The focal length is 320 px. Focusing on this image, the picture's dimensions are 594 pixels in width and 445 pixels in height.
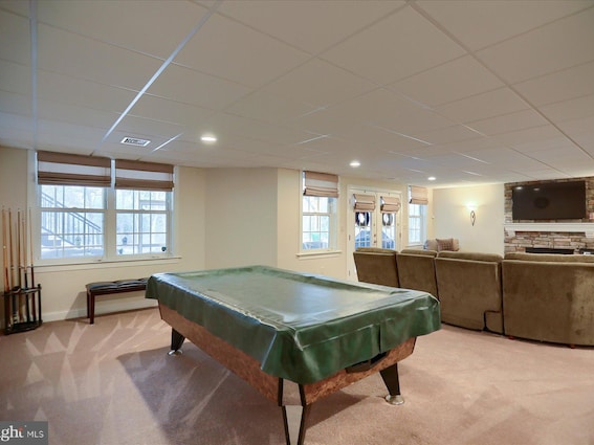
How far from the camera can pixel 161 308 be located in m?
3.19

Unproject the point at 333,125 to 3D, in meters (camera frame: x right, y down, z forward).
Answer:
(0.36, -0.94, 3.13)

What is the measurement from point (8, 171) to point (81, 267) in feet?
4.86

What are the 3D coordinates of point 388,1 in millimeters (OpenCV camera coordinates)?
(387, -934, 1353)

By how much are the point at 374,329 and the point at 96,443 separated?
1791 millimetres

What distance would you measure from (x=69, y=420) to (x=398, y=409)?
223cm

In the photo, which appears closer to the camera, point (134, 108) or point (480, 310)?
point (134, 108)

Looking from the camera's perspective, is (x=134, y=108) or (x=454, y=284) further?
(x=454, y=284)

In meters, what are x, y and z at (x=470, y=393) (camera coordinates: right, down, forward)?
(1.34, 1.31, 2.43)

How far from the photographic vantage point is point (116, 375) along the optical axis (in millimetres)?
2866

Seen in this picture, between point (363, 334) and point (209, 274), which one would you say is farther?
point (209, 274)

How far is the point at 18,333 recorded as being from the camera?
13.0ft

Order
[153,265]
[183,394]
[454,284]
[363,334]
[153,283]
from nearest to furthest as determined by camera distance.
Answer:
1. [363,334]
2. [183,394]
3. [153,283]
4. [454,284]
5. [153,265]

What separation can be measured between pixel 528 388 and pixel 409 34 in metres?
2.72

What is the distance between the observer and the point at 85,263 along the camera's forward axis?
4730 millimetres

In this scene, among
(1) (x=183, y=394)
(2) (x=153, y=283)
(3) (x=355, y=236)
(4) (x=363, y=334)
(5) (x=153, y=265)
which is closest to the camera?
(4) (x=363, y=334)

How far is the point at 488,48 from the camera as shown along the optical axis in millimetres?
1689

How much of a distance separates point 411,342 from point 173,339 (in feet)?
7.64

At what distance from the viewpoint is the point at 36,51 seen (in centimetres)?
182

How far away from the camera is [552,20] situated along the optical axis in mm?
1433

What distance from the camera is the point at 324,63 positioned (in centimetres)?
190

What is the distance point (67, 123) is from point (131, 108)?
2.95ft

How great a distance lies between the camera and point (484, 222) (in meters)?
7.91
